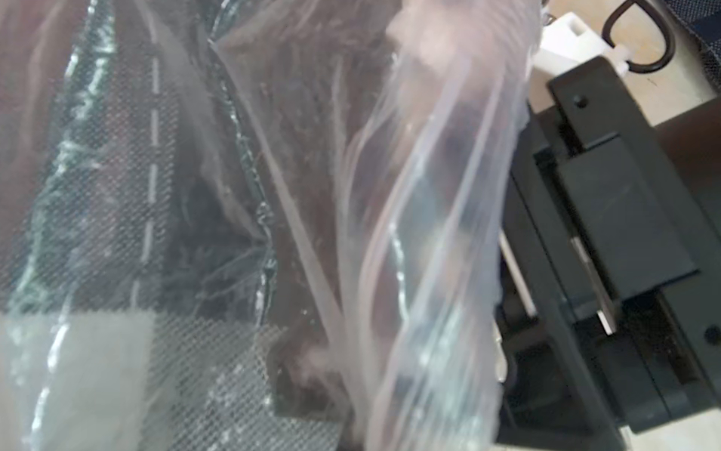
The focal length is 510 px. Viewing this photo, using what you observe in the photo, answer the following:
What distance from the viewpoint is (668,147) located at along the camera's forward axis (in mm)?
111

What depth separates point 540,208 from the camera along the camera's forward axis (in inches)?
3.96

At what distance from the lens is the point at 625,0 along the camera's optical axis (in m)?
0.32

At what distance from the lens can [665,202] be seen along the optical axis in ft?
0.31

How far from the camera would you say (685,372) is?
0.10 m

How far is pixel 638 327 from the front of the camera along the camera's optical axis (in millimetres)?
100

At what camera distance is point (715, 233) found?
9.2cm

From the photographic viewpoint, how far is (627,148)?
99mm

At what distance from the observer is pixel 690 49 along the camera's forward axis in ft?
1.06

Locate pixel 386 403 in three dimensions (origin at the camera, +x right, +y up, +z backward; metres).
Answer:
(0.004, -0.024, -0.082)
